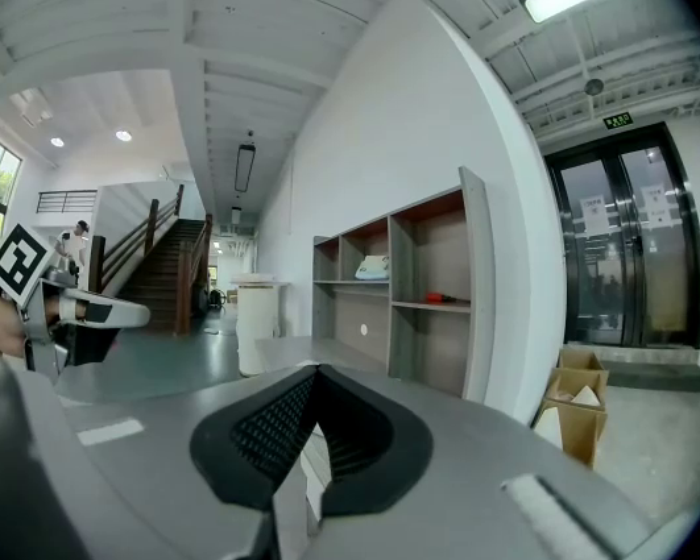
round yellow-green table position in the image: round yellow-green table not found
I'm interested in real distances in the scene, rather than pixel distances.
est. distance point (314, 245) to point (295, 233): 0.82 metres
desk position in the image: (282, 351)
